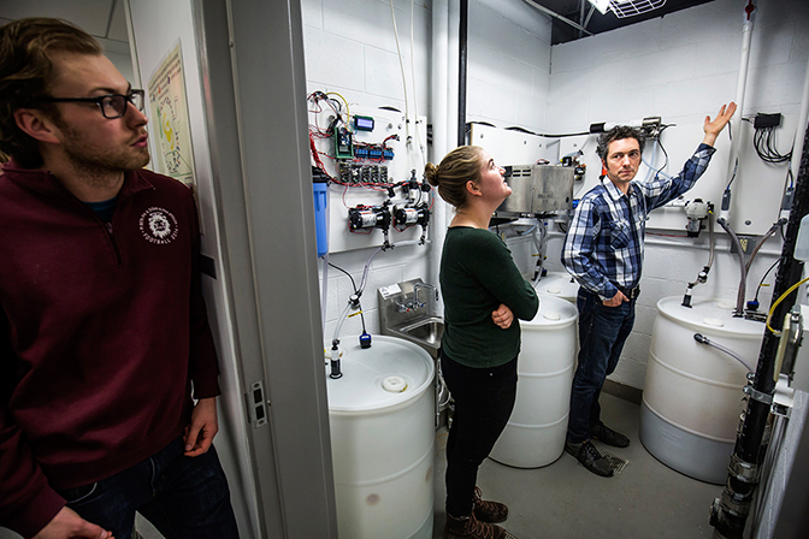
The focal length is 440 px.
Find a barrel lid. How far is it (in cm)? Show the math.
Position in the image: (709, 315)
Edge pixels: (657, 303), (763, 329)
Apparent size = √((763 - 657)² + (329 - 303)²) = 109 px
True size ≈ 56.7 cm
Depth = focal length × true size / apparent size = 440 × 56.7 / 109 = 228.9 cm
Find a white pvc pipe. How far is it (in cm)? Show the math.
Position in the image: (740, 106)
Edge pixels: (726, 219), (750, 19)
Apparent size = √((750 - 726)² + (219 - 19)²) = 201 px
True size ≈ 110.0 cm
Depth = focal length × true size / apparent size = 440 × 110.0 / 201 = 240.8 cm
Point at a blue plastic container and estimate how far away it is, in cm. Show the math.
Position in the image: (320, 215)
Edge pixels: (319, 182), (322, 255)
Apparent size = √((322 - 319)² + (255 - 182)²) = 73 px
True size ≈ 30.3 cm
Depth = focal length × true size / apparent size = 440 × 30.3 / 73 = 182.6 cm
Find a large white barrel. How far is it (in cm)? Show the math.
Position in the image: (696, 385)
Edge pixels: (686, 474), (706, 298)
Apparent size = √((706 - 686)² + (474 - 298)²) = 177 px
True size ≈ 89.8 cm
Depth = focal length × true size / apparent size = 440 × 89.8 / 177 = 223.2 cm
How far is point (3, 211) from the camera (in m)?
0.988
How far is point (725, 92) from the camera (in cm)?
251.5
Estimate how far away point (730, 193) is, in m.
2.426
